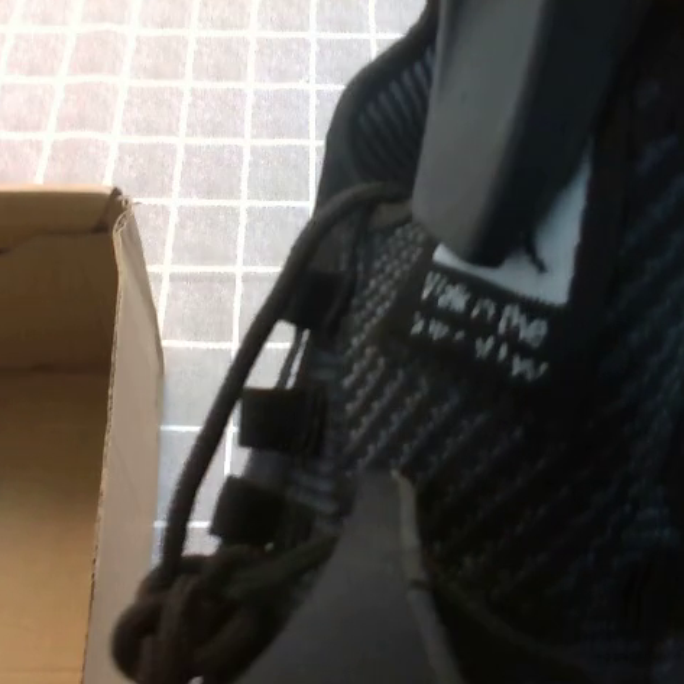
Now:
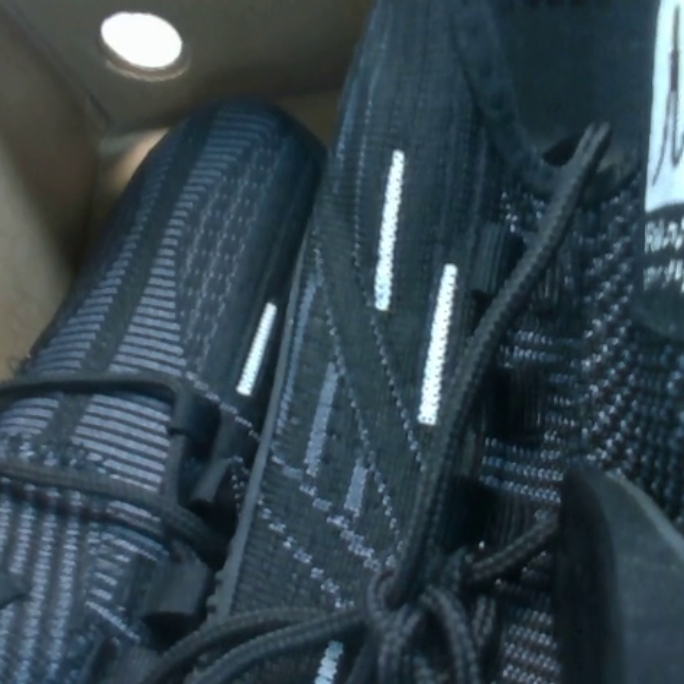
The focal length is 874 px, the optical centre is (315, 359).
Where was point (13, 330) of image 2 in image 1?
out of view
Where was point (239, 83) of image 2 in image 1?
out of view
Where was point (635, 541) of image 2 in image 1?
on the gripper
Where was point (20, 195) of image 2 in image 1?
out of view
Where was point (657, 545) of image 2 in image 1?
on the gripper
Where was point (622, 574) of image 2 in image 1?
on the gripper
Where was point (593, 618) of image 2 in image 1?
on the gripper
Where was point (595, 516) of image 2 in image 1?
on the gripper
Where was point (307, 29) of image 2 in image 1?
out of view
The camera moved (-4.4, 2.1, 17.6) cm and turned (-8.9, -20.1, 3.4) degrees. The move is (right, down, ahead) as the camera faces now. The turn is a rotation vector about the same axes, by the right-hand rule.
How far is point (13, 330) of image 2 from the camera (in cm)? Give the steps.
In image 1: out of view, so can't triangulate
Depth by eye ≈ 24.1 cm
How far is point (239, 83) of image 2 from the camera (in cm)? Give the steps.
In image 1: out of view, so can't triangulate
Depth by eye ≈ 27.2 cm
